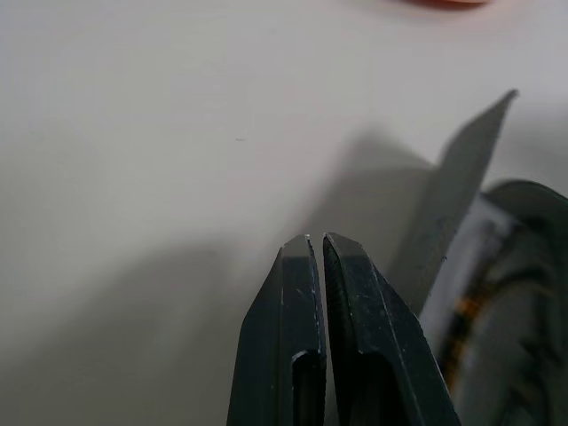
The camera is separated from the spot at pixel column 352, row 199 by 160mm.
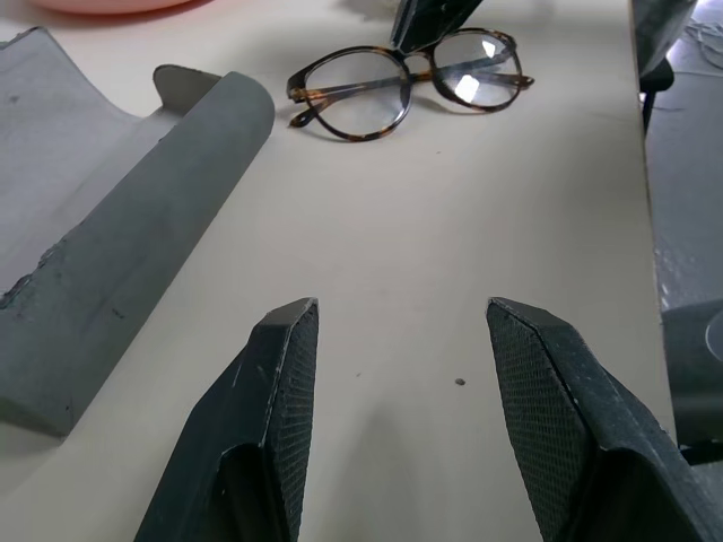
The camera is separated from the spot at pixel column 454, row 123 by 218mm.
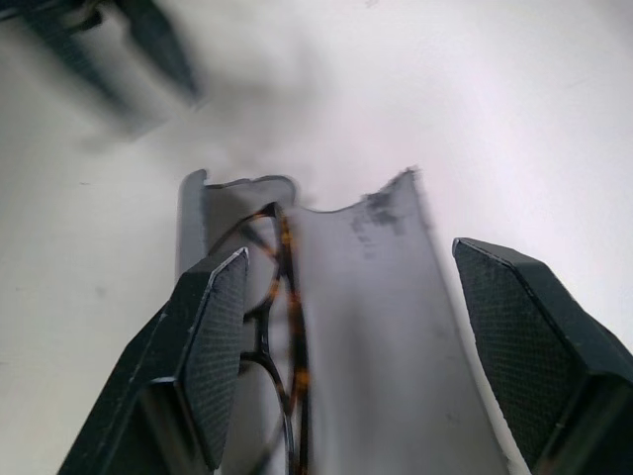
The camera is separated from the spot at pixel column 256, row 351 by 175mm.
